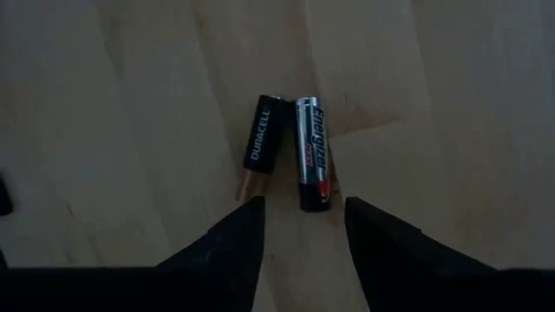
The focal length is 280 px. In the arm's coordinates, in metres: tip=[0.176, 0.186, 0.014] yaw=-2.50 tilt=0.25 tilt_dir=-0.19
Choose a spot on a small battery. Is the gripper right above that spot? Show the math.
Small battery: pixel (310, 138)
Going straight down, the gripper lands at: (307, 202)
Error right in the picture ≈ 0.001 m
Error up in the picture ≈ 0.026 m
Picture right, in the arm's axes = (cos(yaw), sin(yaw)) = (cos(-2.50), sin(-2.50)) = (-0.801, -0.598)
Picture up, in the arm's axes = (-sin(yaw), cos(yaw)) = (0.598, -0.801)
Move = error right × picture right + error up × picture up = 0.001 × (-0.801, -0.598) + 0.026 × (0.598, -0.801) = (0.015, -0.021) m
New position = tip + move = (0.176, 0.186) + (0.015, -0.021) = (0.191, 0.165) m
Distance to move = √(0.015² + (-0.021)²) = 0.026 m
Lined up (within 0.02 m)? 0.026 ≥ 0.02, so no
